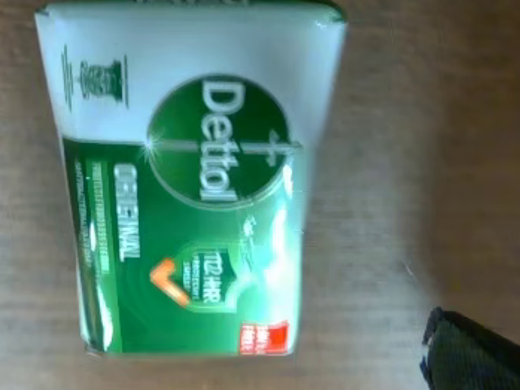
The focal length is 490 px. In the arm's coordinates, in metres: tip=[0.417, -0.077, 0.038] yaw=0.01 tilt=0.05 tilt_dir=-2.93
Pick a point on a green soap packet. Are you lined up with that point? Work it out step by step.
Green soap packet: at (189, 73)
Spot straight below the gripper: (199, 284)
Error right in the image: about -0.003 m
Error up in the image: about 0.049 m
Image right, in the arm's axes = (cos(yaw), sin(yaw)) = (cos(0.01), sin(0.01)) = (1.000, 0.010)
Image up, in the arm's axes = (-sin(yaw), cos(yaw)) = (-0.010, 1.000)
Move = error right * image right + error up * image up = -0.003 * (1.000, 0.010) + 0.049 * (-0.010, 1.000) = (-0.003, 0.049) m
Target = tip + move = (0.417, -0.077) + (-0.003, 0.049) = (0.414, -0.028) m
Distance to move = sqrt((-0.003)^2 + 0.049^2) = 0.049 m
Lined up (within 0.02 m)? 0.049 >= 0.02, so no
